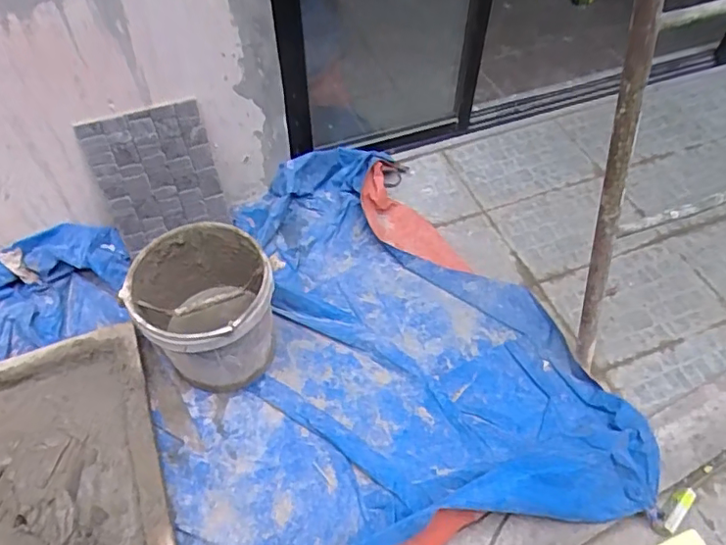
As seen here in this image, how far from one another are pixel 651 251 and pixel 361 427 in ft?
3.06

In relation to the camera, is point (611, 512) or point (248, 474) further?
point (248, 474)

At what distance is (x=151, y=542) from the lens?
1.16 meters

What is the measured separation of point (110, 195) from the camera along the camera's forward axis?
1491mm

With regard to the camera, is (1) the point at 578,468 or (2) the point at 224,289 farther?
(2) the point at 224,289

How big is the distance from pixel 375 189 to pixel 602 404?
0.84 metres

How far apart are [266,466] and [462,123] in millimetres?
1199

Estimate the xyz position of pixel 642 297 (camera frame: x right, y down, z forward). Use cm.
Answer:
(73.9, 6.6, 149.5)

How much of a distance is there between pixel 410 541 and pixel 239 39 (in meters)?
1.20

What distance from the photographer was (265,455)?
1298 mm

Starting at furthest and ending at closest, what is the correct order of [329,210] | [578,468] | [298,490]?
[329,210] → [298,490] → [578,468]

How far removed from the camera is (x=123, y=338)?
143.9 centimetres

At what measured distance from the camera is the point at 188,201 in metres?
1.55

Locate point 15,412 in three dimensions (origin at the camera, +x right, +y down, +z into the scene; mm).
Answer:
(-832, 334, 1354)

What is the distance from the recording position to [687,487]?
46.91 inches

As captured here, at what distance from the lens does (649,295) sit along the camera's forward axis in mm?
1505

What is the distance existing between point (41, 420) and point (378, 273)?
918mm

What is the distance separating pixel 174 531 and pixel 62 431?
370 millimetres

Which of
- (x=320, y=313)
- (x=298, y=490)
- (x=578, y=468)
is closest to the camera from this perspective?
(x=578, y=468)

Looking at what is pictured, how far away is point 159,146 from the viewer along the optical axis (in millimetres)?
1452

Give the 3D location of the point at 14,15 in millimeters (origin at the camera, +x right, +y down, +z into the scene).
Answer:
(-721, -531, 1169)

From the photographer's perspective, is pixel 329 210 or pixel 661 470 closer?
pixel 661 470

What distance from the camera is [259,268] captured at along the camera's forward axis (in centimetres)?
129.8
